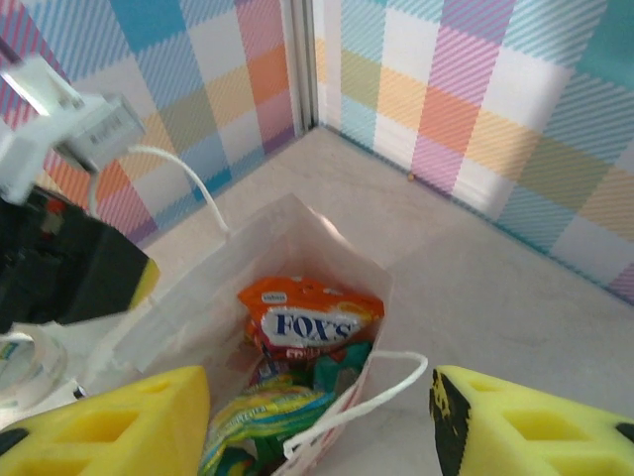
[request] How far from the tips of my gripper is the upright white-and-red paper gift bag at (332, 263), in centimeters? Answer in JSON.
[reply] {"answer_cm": 26}
